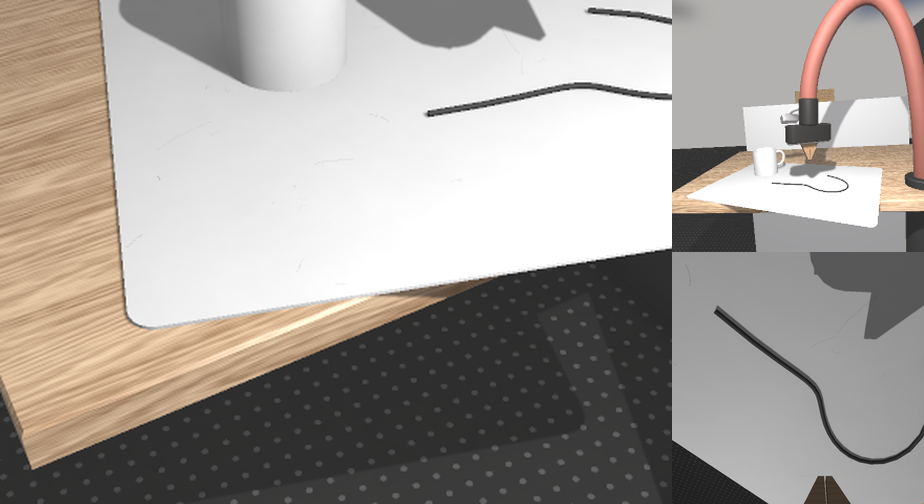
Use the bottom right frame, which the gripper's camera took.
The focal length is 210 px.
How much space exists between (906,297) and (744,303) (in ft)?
0.410

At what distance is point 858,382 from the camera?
19.2 cm

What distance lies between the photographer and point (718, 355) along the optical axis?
0.193 meters

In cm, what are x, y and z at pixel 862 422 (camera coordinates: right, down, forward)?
(6.4, 4.4, 20.9)

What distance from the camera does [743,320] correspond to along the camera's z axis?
17.8 cm

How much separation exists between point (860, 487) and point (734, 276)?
0.823 feet

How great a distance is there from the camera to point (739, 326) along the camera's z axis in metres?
0.180

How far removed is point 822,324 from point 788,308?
30mm

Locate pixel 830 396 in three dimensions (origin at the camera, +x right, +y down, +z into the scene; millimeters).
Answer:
(31, 17, 200)

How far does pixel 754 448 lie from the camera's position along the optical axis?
0.771 ft

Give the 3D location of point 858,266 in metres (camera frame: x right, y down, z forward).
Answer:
(0.044, -0.080, 0.153)

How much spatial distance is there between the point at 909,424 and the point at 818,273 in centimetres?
16.2

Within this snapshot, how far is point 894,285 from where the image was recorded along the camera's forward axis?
15.6 centimetres

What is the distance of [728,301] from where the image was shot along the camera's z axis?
172 mm

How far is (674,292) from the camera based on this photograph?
6.82 inches

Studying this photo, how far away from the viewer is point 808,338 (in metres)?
0.179
